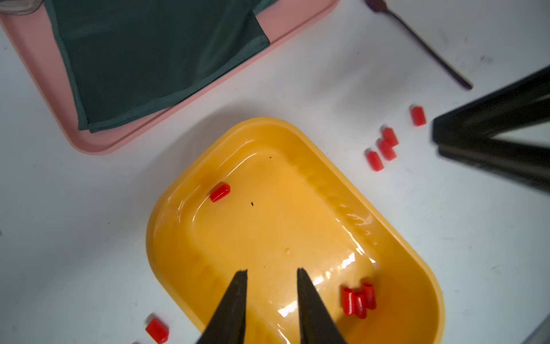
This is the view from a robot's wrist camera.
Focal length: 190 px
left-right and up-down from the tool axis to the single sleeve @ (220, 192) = 5.8 centimetres to the left, then 3.0 centimetres down
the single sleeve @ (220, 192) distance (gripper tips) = 13.4 centimetres
